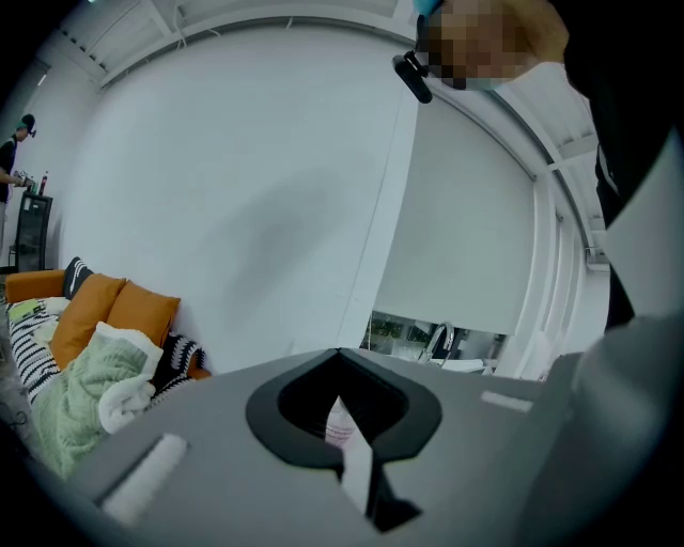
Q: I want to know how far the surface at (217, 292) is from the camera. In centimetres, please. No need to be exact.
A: Close to 51 cm.
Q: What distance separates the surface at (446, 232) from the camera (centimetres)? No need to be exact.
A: 76 cm, roughly.
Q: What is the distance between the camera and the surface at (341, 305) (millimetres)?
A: 555 mm or so.
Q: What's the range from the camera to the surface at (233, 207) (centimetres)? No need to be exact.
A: Looks like 49 cm.
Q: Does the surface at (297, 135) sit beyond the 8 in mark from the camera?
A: Yes
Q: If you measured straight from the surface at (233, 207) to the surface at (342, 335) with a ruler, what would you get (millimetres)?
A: That's roughly 608 mm.
